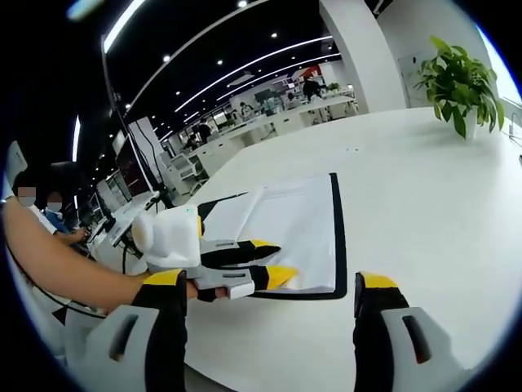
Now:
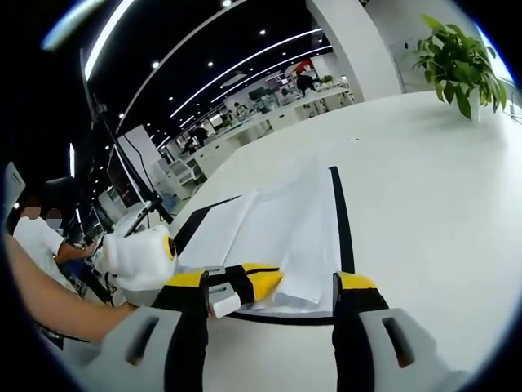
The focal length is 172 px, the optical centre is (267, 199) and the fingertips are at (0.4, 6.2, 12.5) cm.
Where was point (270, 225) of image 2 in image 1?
[275, 220]
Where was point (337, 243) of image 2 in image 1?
[333, 240]
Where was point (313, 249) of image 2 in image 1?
[313, 245]
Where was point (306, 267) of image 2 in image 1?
[309, 261]
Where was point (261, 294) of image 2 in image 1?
[274, 285]
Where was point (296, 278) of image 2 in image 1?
[303, 270]
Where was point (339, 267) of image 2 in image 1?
[334, 263]
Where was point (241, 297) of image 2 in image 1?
[255, 285]
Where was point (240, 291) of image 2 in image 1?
[255, 280]
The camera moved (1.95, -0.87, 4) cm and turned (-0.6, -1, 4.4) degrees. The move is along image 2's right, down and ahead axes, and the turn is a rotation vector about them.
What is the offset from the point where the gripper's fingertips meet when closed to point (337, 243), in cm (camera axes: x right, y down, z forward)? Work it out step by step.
Same point in image 1: (333, 240)
Lens distortion: too large to triangulate
Depth by eye ≈ 20.2 cm
Right of the camera ≈ 8.8 cm
Down from the camera ≈ 5.6 cm
From the fingertips = (right, down, depth) - fingertips = (8.8, 5.6, 20.2) - (0.4, 6.2, 12.5) = (8.4, -0.6, 7.7) cm
Is that point where the fingertips would close? no
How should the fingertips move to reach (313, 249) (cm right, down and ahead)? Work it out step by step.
Same point in image 1: (313, 245)
Lens distortion: too large to triangulate
Depth by eye ≈ 21.1 cm
Right of the camera ≈ 5.9 cm
Down from the camera ≈ 6.4 cm
From the fingertips = (right, down, depth) - fingertips = (5.9, 6.4, 21.1) - (0.4, 6.2, 12.5) = (5.5, 0.2, 8.6) cm
Is that point where the fingertips would close? no
